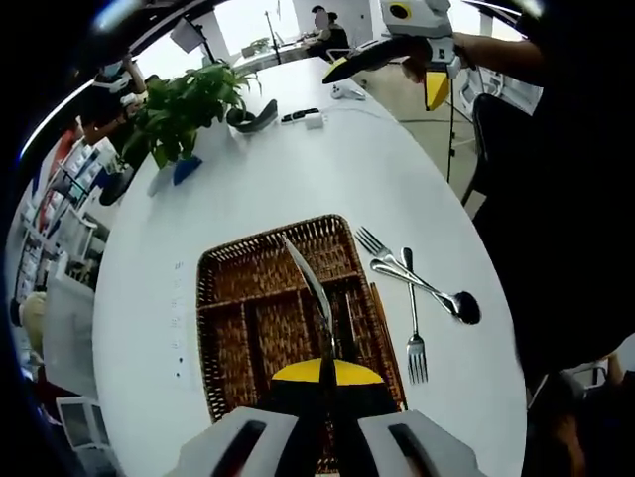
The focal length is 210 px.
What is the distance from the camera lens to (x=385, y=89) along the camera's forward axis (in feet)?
6.413

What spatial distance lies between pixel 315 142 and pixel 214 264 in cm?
36.8

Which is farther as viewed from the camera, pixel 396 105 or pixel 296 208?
pixel 396 105

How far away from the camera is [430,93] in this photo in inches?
4.82

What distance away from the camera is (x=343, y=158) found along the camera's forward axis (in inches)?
16.71

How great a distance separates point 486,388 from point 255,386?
334 millimetres

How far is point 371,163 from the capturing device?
407 millimetres

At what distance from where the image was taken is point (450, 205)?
1.122ft

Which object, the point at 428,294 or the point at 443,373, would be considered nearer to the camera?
the point at 443,373

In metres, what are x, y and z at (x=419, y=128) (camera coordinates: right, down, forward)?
(0.822, -1.185, 1.525)

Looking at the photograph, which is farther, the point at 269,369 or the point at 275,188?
the point at 275,188

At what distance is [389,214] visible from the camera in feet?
1.146

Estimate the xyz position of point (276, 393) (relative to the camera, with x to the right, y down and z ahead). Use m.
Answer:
(-0.022, 0.055, 0.071)

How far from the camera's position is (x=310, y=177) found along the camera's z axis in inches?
16.20

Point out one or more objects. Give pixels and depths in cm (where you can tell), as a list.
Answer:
- leafy potted plant (184, 110): 30.9 cm
- spoon (446, 297): 27.4 cm
- table knife (315, 284)
- long white counter (298, 179): 41.4 cm
- wicker cutlery tray (212, 297): 31.4 cm

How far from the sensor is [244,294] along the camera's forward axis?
1.035ft

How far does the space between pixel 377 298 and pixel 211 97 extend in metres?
0.558

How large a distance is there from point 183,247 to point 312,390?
45.6cm
